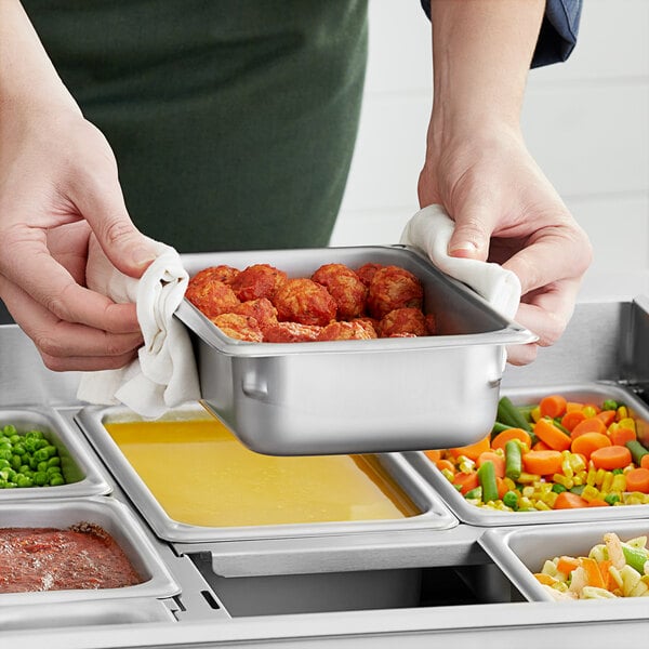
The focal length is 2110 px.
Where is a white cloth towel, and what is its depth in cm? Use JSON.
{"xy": [159, 334], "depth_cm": 107.6}
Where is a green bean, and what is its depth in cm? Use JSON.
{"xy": [488, 481], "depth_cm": 128.3}
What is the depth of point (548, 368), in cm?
141.8
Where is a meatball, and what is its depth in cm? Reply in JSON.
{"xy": [304, 303], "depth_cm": 111.8}
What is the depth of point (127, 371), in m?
1.156
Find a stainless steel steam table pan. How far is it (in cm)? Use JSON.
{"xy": [251, 531], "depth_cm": 116.8}
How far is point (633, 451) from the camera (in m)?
1.335
